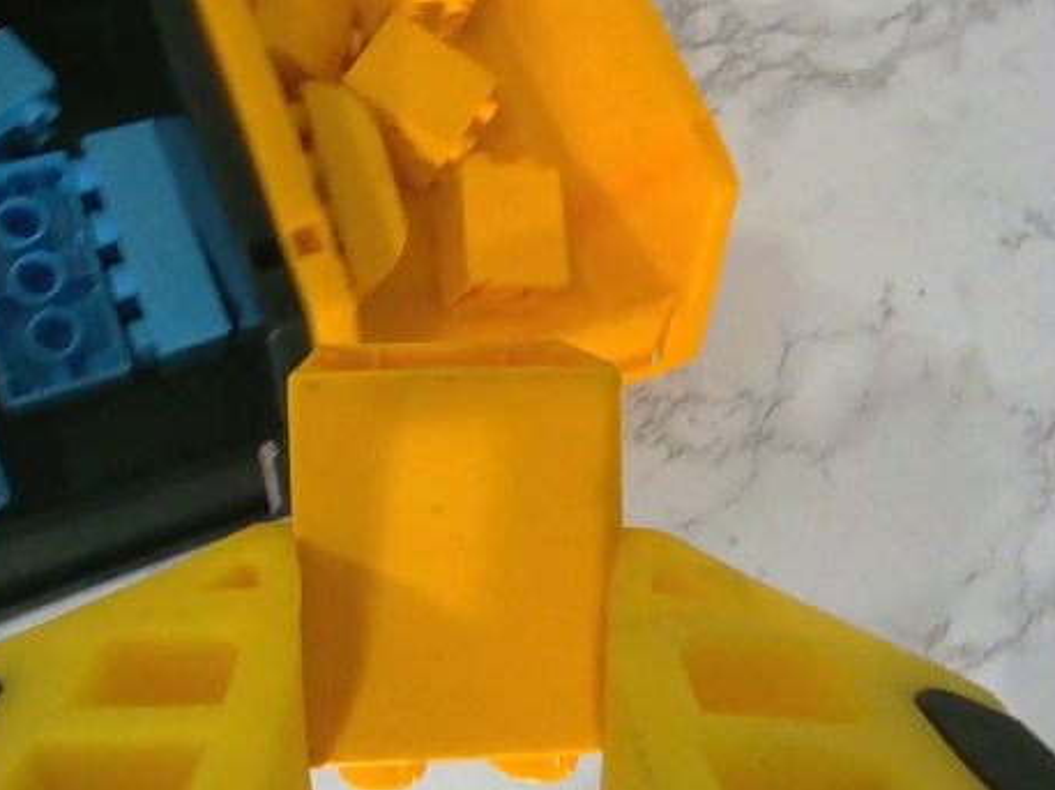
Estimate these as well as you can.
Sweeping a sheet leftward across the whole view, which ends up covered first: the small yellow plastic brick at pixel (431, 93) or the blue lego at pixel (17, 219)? the small yellow plastic brick
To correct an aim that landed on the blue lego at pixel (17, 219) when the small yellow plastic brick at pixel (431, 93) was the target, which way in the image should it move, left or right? right
